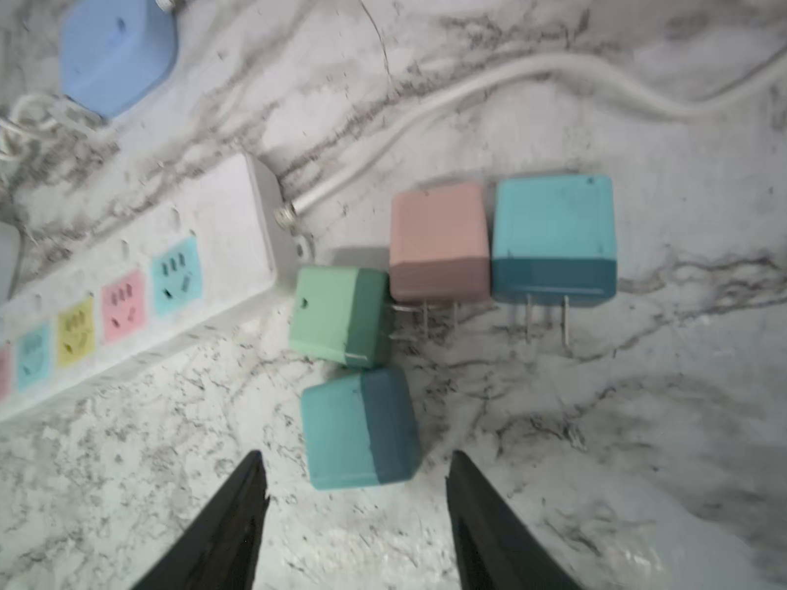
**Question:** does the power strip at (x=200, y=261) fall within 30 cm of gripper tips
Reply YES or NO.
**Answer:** YES

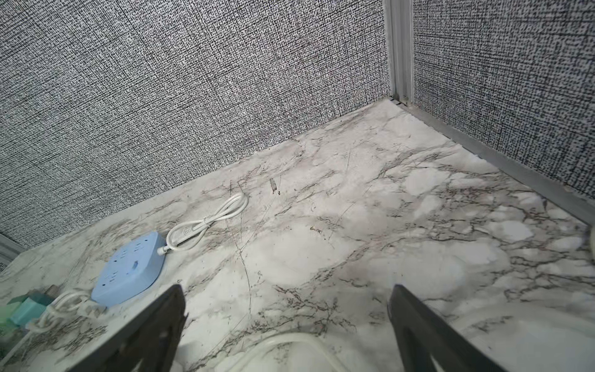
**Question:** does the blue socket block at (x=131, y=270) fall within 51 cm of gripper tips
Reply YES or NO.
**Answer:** YES

